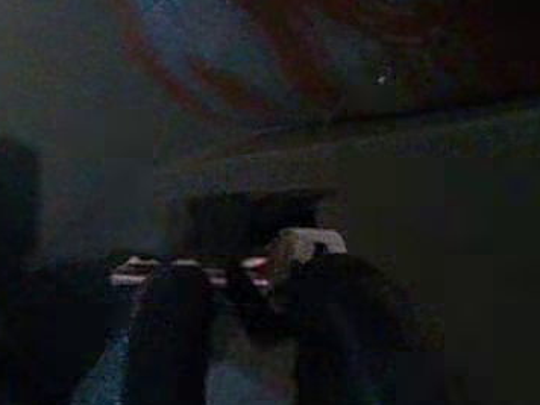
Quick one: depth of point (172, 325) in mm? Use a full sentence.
Point (172, 325) is at a depth of 73 mm.
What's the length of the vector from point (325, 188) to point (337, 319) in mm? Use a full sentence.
Between point (325, 188) and point (337, 319), the distance is 52 mm.
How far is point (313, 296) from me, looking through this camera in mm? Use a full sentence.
Point (313, 296) sits 83 mm from the camera.
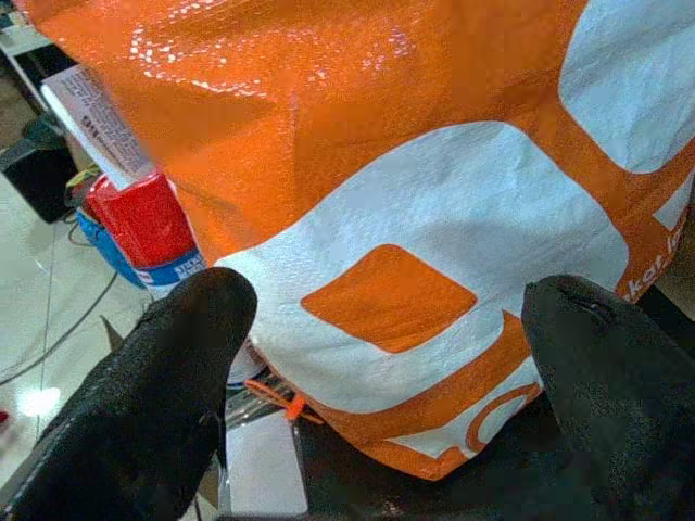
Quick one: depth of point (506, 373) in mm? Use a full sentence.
Point (506, 373) is at a depth of 251 mm.
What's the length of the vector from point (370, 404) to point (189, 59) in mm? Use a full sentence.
Between point (370, 404) and point (189, 59), the distance is 184 mm.
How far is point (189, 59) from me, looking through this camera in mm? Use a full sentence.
Point (189, 59) sits 143 mm from the camera.
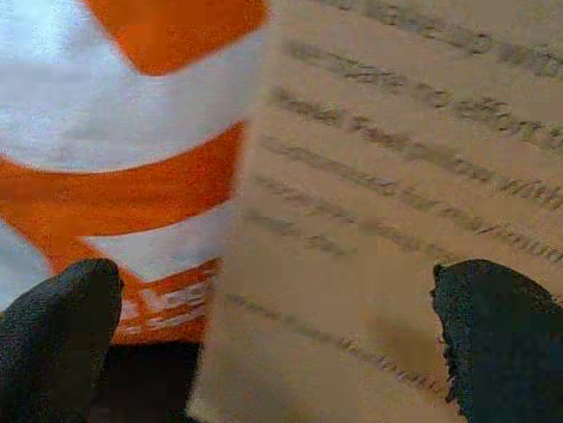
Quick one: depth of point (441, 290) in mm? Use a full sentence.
Point (441, 290) is at a depth of 99 mm.
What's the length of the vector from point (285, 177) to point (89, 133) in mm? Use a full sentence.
Between point (285, 177) and point (89, 133), the distance is 73 mm.
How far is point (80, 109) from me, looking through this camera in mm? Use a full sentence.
Point (80, 109) sits 161 mm from the camera.
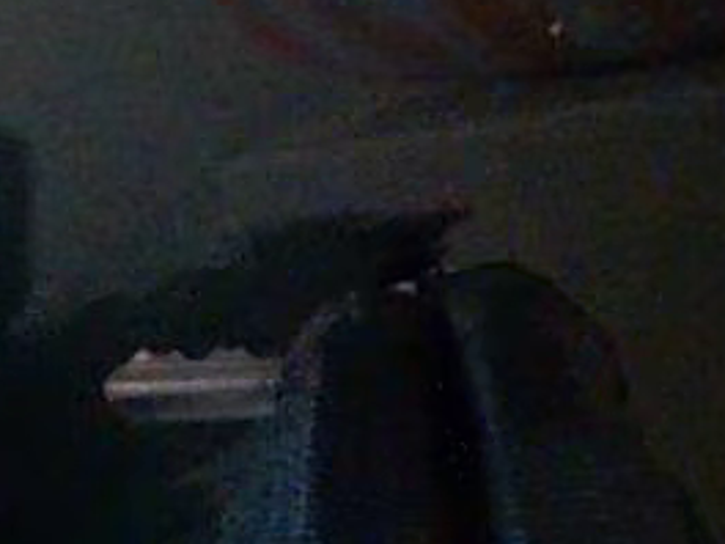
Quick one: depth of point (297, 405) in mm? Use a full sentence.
Point (297, 405) is at a depth of 73 mm.
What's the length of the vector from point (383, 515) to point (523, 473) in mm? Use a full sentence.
Between point (383, 515) and point (523, 473), the distance is 9 mm.
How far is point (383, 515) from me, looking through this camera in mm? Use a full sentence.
Point (383, 515) sits 65 mm from the camera.
